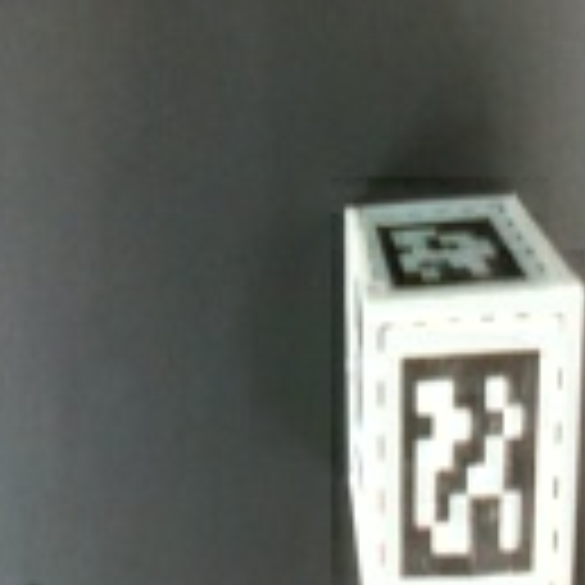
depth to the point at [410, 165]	12.7 cm
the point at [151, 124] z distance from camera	12.5 cm
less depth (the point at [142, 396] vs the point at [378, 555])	the point at [378, 555]
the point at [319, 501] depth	13.8 cm
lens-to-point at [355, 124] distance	12.6 cm
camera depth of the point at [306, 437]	13.6 cm
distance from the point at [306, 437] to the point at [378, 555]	3.2 cm
